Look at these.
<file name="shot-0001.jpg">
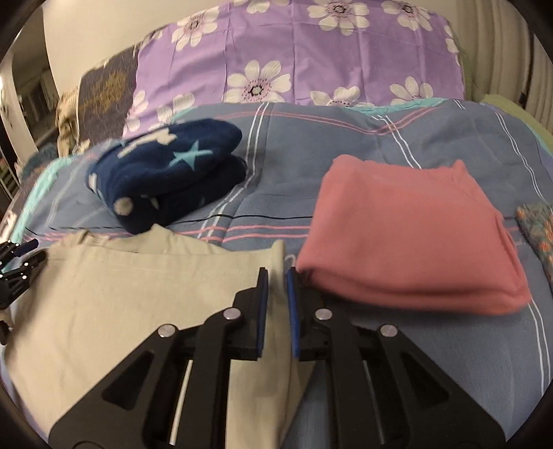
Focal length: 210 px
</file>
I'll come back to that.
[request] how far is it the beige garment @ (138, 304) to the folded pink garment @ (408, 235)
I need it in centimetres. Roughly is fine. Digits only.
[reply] 21
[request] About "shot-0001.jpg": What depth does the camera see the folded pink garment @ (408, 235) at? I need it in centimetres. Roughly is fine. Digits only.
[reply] 13
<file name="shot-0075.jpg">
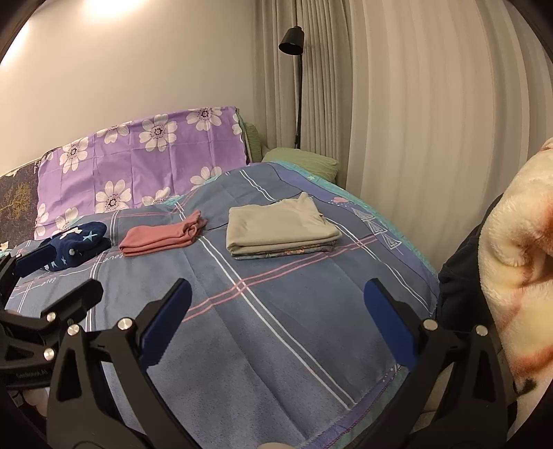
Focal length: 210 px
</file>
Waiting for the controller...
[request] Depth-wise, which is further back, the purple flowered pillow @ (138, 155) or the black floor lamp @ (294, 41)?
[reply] purple flowered pillow
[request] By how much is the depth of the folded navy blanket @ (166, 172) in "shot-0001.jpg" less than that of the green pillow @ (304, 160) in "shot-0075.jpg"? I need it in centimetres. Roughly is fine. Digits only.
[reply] 79
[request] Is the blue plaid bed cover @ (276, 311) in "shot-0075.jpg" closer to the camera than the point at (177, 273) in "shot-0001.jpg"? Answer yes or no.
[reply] No
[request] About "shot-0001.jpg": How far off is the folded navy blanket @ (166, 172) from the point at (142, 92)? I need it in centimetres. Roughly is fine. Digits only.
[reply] 85
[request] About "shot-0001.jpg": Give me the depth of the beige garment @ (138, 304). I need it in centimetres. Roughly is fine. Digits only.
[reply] 14
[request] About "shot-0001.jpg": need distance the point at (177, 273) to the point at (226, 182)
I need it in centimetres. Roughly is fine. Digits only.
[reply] 17
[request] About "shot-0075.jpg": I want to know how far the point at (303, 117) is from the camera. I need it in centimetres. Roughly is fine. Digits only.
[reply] 121
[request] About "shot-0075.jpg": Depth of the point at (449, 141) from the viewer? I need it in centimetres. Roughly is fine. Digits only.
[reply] 58
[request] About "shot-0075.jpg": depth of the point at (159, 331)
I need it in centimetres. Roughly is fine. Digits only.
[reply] 7
